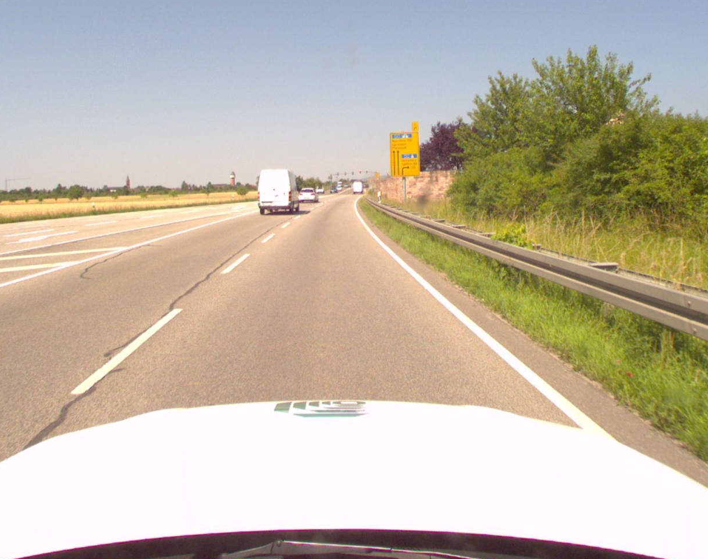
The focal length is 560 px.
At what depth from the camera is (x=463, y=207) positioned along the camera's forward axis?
25.0m

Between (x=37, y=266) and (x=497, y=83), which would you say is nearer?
(x=37, y=266)

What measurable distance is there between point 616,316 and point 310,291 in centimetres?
436

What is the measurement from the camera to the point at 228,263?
1145 cm

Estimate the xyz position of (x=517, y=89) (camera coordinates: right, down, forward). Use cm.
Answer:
(841, -975, 2864)

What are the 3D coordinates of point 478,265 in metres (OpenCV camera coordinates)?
(1.93, -0.26, 9.09)

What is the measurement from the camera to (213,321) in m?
6.75

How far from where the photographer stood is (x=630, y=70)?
19274 mm

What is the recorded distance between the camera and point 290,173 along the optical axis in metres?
32.5

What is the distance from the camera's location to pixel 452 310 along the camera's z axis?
723cm

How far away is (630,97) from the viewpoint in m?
19.3

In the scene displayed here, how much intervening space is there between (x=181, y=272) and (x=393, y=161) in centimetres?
2797

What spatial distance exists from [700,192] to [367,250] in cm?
722

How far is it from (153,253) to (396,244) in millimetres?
6309

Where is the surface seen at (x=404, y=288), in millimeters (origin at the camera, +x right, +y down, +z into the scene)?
(742, 101, 8773)

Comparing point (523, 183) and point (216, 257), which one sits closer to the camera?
point (216, 257)

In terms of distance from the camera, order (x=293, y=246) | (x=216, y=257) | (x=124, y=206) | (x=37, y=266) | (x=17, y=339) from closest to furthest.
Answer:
(x=17, y=339), (x=37, y=266), (x=216, y=257), (x=293, y=246), (x=124, y=206)

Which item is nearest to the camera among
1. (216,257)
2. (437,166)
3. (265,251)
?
(216,257)

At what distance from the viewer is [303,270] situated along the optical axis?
10725 mm

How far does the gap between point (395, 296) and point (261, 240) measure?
9.64 meters

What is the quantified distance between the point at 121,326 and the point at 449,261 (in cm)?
654

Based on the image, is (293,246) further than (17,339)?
Yes

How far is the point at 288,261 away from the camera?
1188cm
